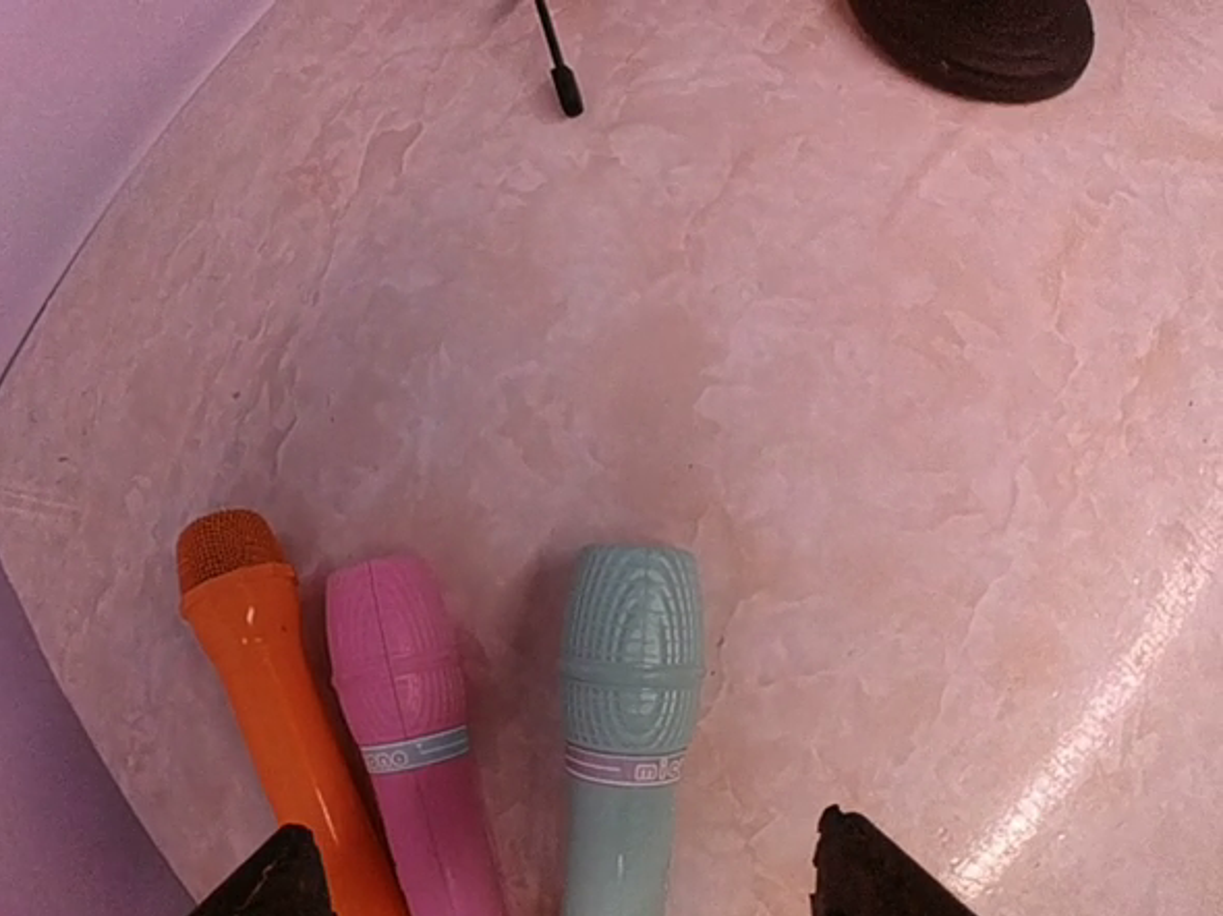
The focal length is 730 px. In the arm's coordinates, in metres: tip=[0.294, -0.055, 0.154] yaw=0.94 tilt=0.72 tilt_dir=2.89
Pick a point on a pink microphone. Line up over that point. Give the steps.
Pink microphone: pixel (390, 631)
Going straight down, the gripper lands at: (707, 737)
Error right in the image ≈ -0.093 m
Error up in the image ≈ 0.037 m
Image right, in the arm's axes = (cos(yaw), sin(yaw)) = (cos(0.94), sin(0.94)) = (0.590, 0.808)
Image up, in the arm's axes = (-sin(yaw), cos(yaw)) = (-0.808, 0.590)
Move = error right × image right + error up × image up = -0.093 × (0.590, 0.808) + 0.037 × (-0.808, 0.590) = (-0.085, -0.053) m
New position = tip + move = (0.294, -0.055) + (-0.085, -0.053) = (0.209, -0.108) m
Length of the move = √((-0.085)² + (-0.053)²) = 0.100 m
Lined up before the move (within 0.02 m)? 0.100 ≥ 0.02, so no
